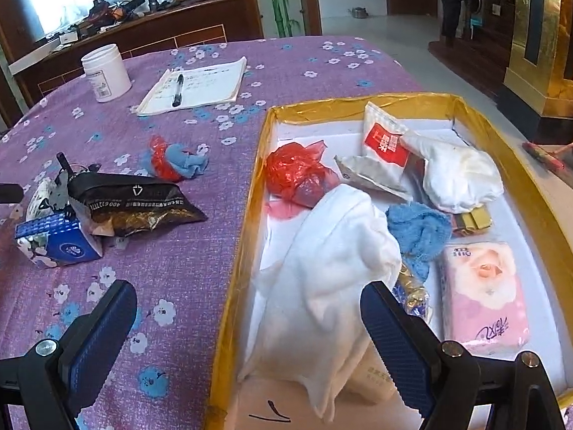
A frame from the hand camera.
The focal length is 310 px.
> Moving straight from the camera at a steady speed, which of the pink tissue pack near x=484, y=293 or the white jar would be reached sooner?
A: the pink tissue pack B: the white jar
A
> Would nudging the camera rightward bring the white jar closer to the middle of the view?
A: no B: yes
A
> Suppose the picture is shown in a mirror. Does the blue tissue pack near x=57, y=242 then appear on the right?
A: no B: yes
B
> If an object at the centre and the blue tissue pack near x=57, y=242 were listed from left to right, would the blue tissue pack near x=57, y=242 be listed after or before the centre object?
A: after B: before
B
